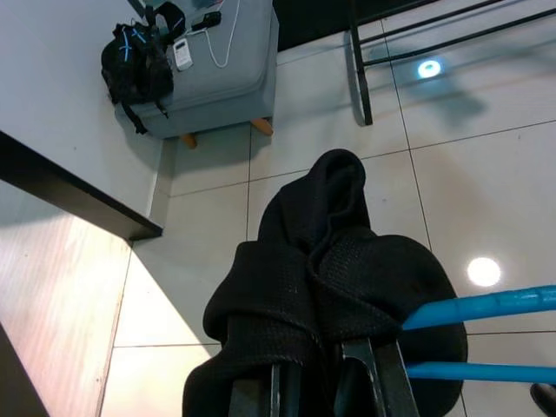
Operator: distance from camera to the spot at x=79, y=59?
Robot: 102.6 centimetres.
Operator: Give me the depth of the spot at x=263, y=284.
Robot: 7.9 centimetres.
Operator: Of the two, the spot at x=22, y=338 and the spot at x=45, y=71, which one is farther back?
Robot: The spot at x=22, y=338.
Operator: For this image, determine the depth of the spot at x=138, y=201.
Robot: 118.6 centimetres.
